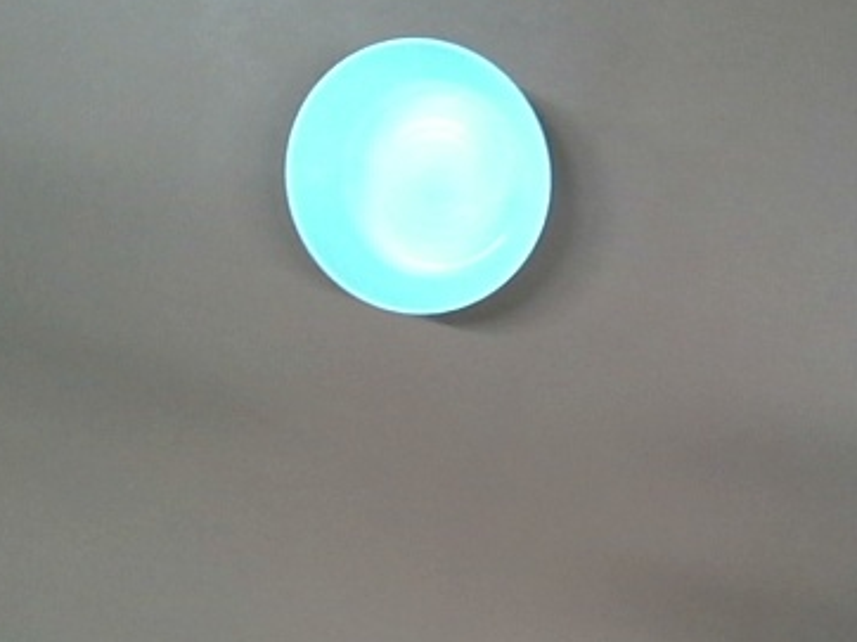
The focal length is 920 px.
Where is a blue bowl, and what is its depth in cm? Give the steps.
Position in the image: (417, 169)
Endpoints: (417, 39), (417, 313)
Size in the image = 313 - 39 = 274 px
Real size ≈ 12.2 cm
Depth = focal length · real size / size in the image = 920 · 12.2 / 274 = 41.0 cm
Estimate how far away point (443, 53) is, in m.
0.40
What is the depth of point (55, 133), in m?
0.46
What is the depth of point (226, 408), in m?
0.49
